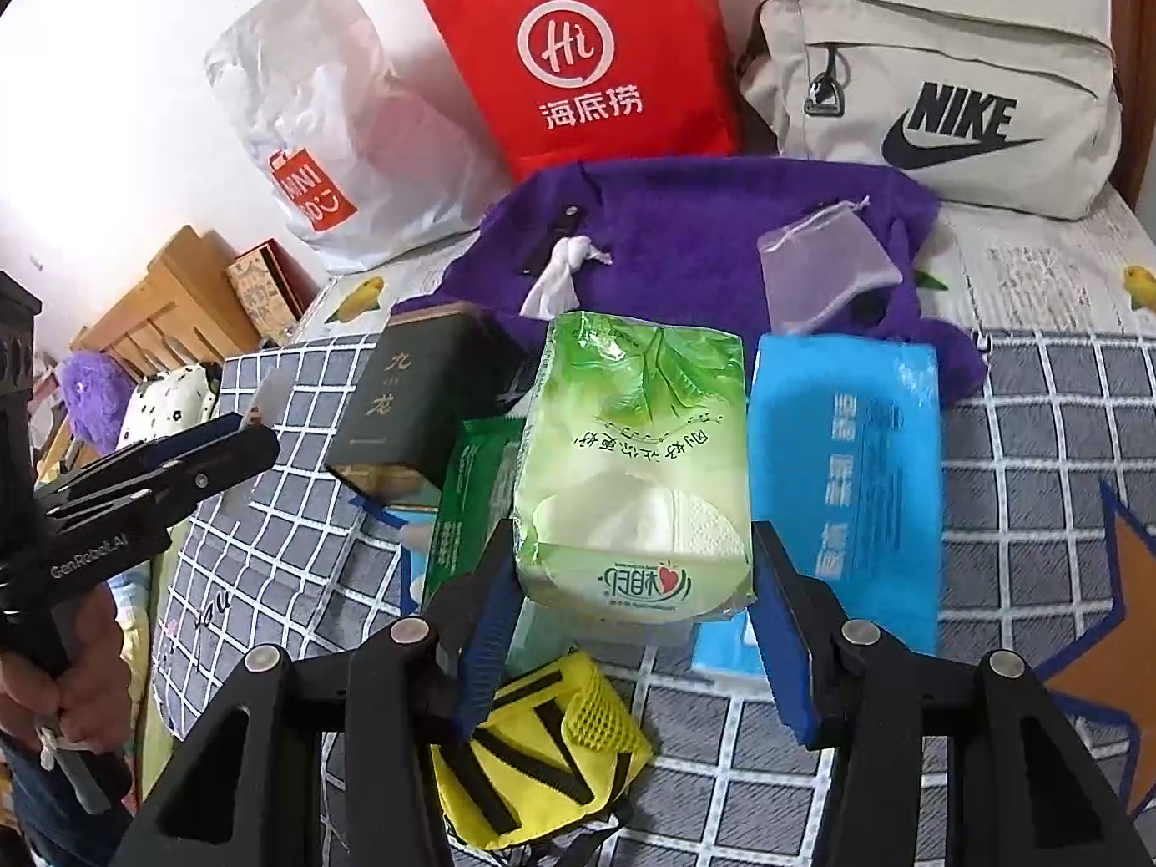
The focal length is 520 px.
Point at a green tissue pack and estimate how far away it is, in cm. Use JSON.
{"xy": [631, 494], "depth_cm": 11.1}
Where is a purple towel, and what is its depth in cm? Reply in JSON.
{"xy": [682, 226], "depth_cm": 39.9}
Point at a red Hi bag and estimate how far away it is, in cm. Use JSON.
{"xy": [580, 27], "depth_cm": 33.7}
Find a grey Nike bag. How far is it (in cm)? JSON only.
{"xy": [992, 106], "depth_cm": 27.4}
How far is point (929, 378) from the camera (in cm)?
19.9
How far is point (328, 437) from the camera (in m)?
0.367
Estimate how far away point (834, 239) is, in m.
0.312
